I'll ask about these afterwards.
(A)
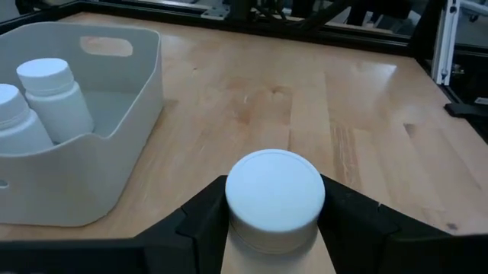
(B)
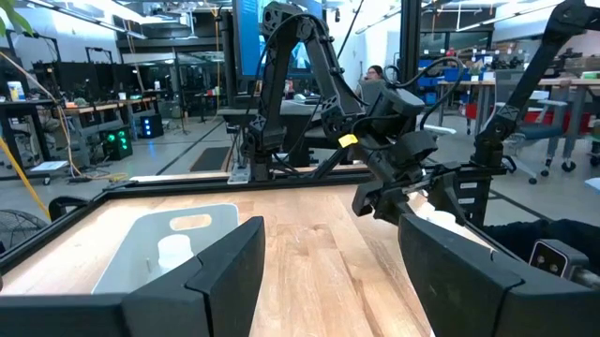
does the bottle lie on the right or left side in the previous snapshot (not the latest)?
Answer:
left
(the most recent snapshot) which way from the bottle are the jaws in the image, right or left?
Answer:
right
